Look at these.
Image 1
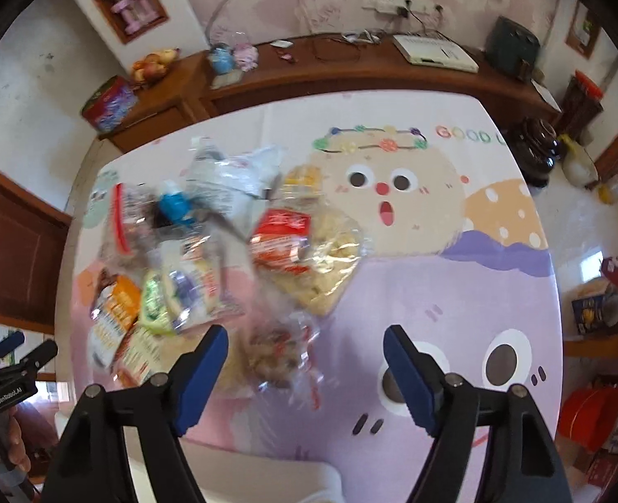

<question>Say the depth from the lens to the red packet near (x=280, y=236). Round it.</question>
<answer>18 centimetres</answer>
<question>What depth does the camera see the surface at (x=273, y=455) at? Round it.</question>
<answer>17 centimetres</answer>
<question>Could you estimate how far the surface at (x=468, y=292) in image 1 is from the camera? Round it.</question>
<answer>19 centimetres</answer>
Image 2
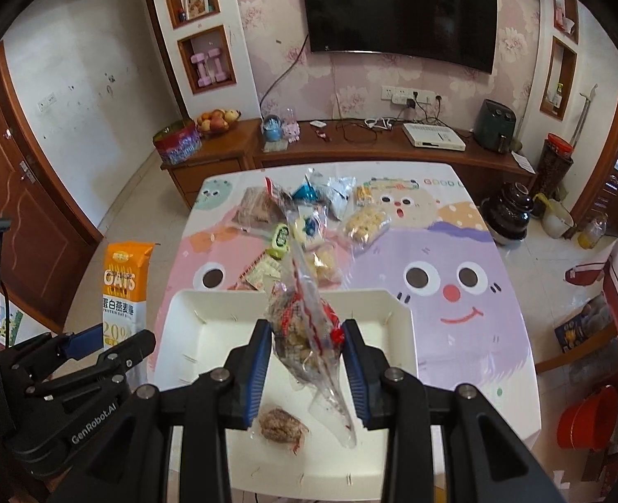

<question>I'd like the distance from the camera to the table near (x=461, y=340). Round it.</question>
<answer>32 centimetres</answer>
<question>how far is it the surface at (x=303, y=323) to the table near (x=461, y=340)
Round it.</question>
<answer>32 centimetres</answer>
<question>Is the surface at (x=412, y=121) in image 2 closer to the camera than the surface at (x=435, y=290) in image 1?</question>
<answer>no</answer>
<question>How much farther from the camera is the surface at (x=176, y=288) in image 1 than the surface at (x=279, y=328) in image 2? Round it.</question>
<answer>7 centimetres</answer>
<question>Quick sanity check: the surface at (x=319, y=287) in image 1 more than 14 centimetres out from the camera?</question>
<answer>yes</answer>
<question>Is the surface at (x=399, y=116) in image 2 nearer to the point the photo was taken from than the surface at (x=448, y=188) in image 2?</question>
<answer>no</answer>
